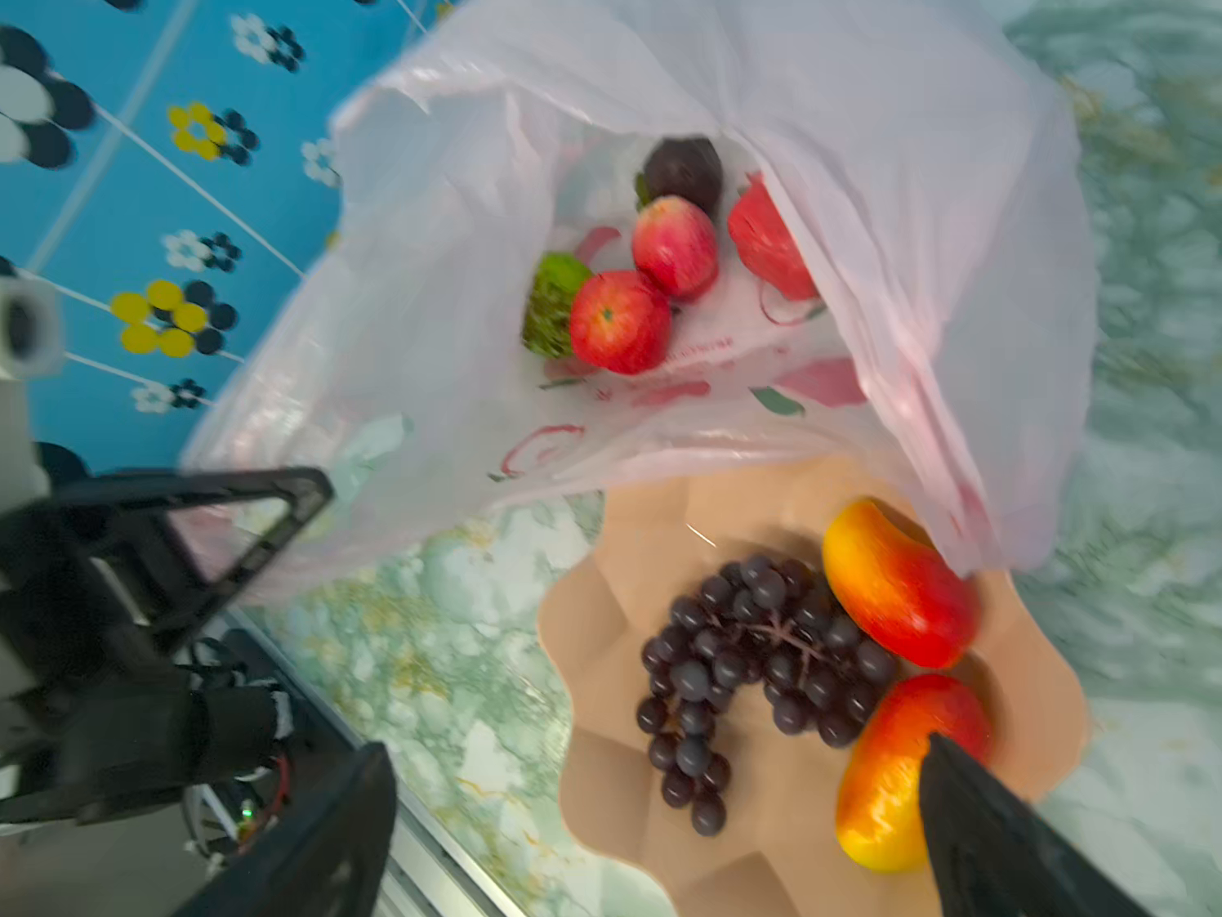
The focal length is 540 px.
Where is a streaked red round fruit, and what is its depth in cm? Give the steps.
Position in the image: (672, 237)
Edges: (641, 213), (714, 280)
Apparent span = √((714 - 641)² + (280 - 213)²) = 99 px
True span ≈ 6.5 cm
Depth = focal length × true span / apparent span = 540 × 6.5 / 99 = 35.5 cm
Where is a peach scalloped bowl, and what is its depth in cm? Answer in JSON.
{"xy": [765, 887], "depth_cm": 26.1}
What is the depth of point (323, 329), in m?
0.221
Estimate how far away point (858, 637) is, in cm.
27.0
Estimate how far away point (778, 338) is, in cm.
37.1
